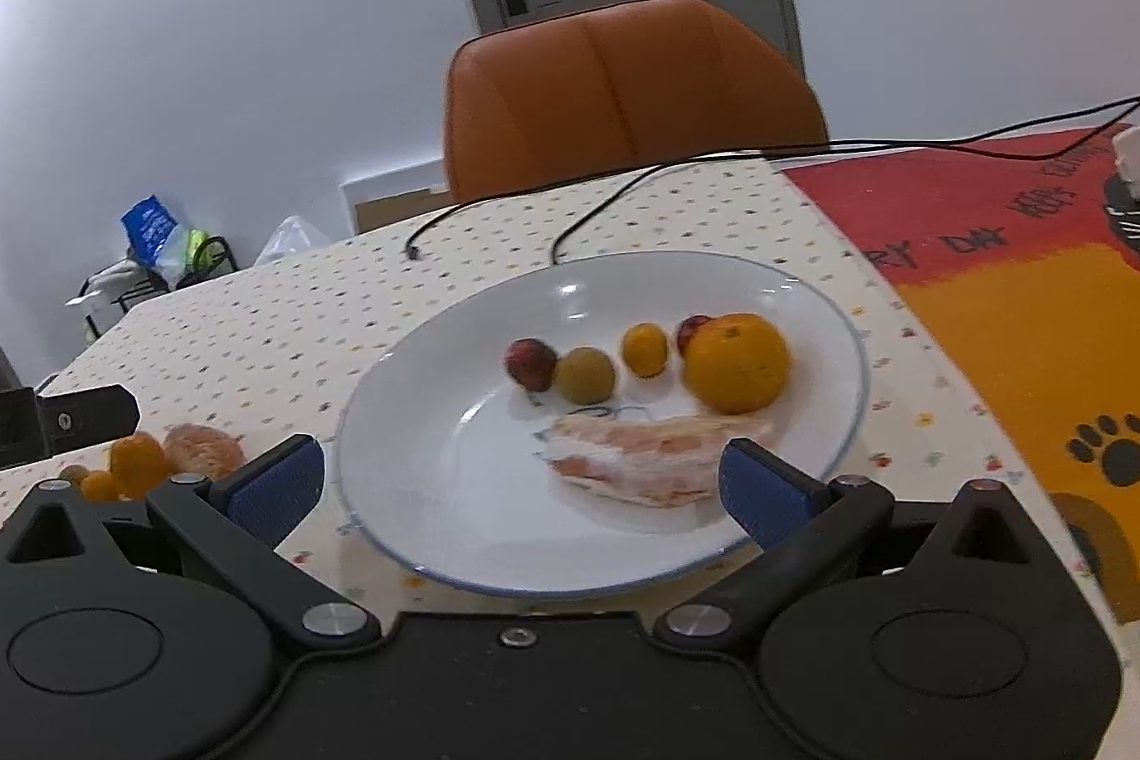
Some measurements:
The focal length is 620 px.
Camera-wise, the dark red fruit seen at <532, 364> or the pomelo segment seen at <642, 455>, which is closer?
The pomelo segment
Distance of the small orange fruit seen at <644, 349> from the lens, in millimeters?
About 273 mm
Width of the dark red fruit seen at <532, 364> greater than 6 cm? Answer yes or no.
No
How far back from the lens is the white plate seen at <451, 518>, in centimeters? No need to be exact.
About 23 cm
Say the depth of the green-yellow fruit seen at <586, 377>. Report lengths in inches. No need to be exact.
About 10 in
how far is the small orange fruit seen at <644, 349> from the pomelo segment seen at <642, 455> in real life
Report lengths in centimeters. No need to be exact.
About 7 cm
